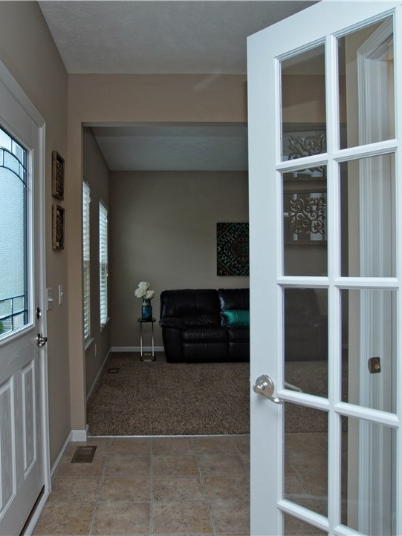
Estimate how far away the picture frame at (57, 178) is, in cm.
278.5
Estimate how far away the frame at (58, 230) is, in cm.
277.8
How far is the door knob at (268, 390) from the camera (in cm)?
131.2
